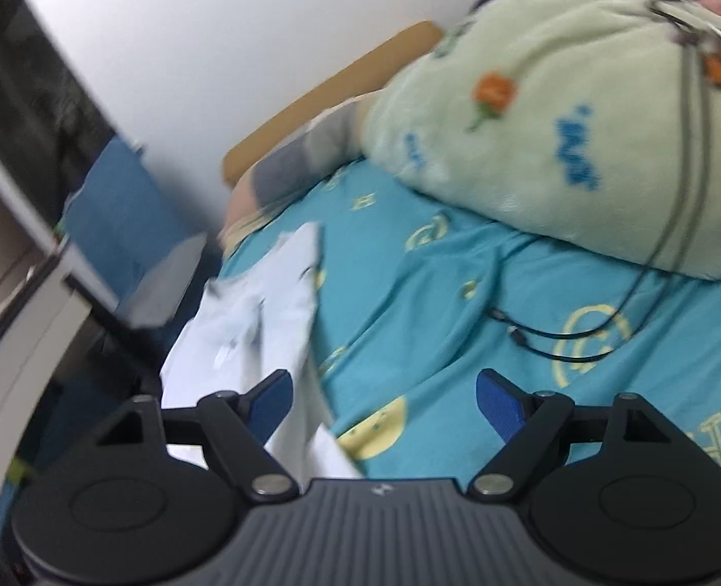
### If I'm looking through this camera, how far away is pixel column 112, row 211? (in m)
Seen from the camera, pixel column 112, row 211 lies at a depth of 1.214 m.

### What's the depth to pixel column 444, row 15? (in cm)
The estimated depth of pixel column 444, row 15 from the camera is 93.4 cm.

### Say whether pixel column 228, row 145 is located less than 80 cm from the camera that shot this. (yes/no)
no

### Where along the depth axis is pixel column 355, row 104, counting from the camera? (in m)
Relative to the camera, pixel column 355, row 104 sits at a depth of 0.799 m.

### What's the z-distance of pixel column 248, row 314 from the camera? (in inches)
Pixel column 248, row 314 is at a depth of 20.8 in.

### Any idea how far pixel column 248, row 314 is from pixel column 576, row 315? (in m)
Pixel column 248, row 314 and pixel column 576, row 315 sit about 0.423 m from each other.

